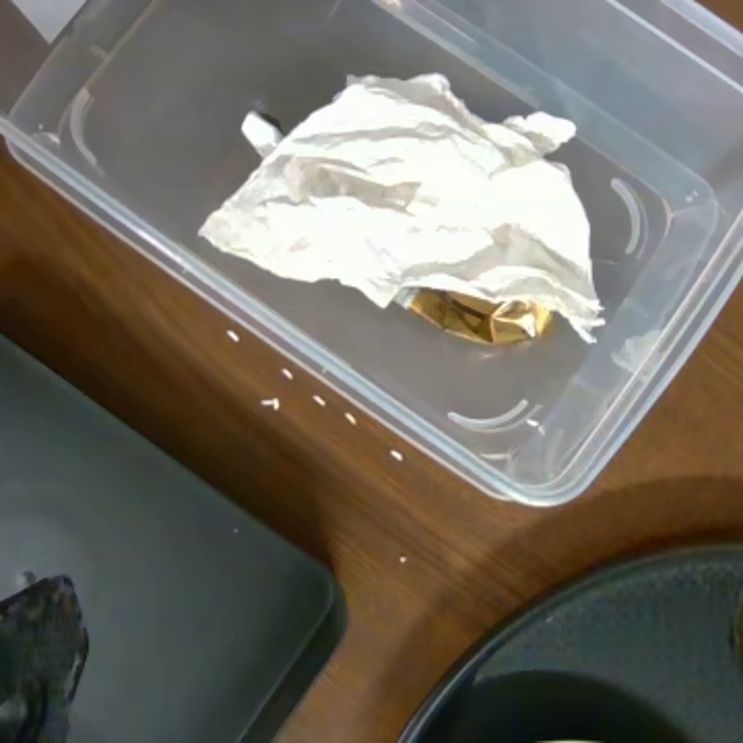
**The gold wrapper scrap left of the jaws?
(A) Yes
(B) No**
B

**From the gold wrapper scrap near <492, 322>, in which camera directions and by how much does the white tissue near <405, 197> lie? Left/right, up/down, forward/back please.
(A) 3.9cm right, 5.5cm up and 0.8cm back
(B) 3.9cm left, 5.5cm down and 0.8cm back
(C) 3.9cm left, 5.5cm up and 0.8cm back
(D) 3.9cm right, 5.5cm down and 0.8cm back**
C

